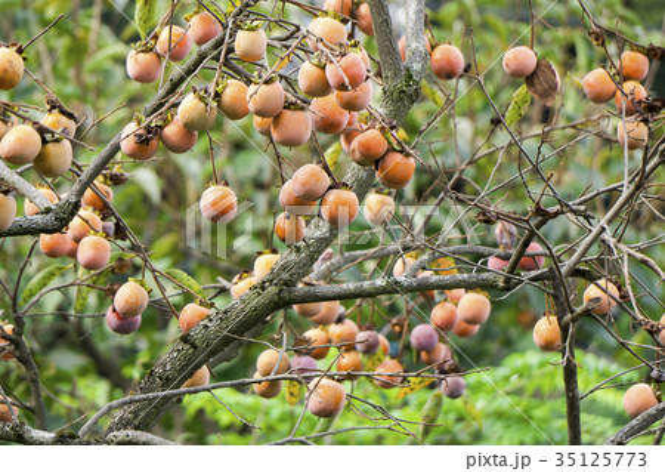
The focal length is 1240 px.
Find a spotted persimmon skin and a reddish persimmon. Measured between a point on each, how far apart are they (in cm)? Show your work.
Spotted persimmon skin: pixel (197, 113), depth ≈ 140.2 cm
Reddish persimmon: pixel (328, 114), depth ≈ 148.7 cm
Difference across the image ≈ 14.8 cm
Depth difference = 148.7 - 140.2 = 8.5 cm
Straight-line distance = √(difference across the image² + depth difference²) = √(14.8² + 8.5²) = 17.1 cm
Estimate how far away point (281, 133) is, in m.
1.45
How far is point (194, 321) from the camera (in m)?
1.59
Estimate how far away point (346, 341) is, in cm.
179.7
